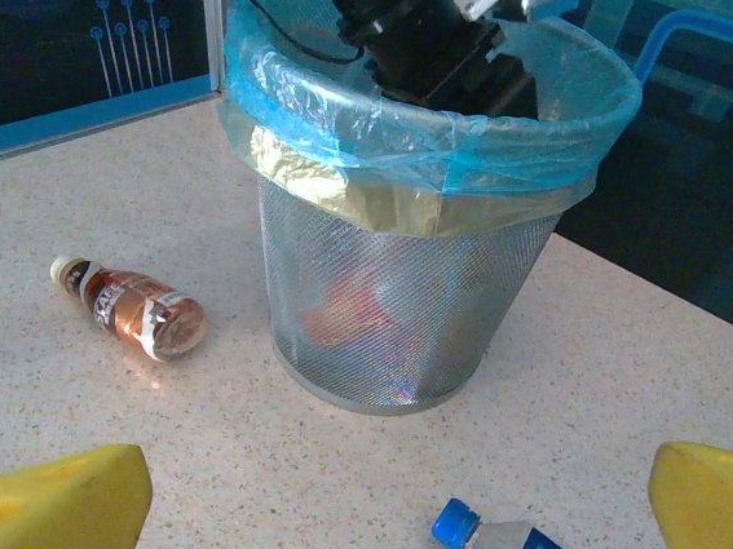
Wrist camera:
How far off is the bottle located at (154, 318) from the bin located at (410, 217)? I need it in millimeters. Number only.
253

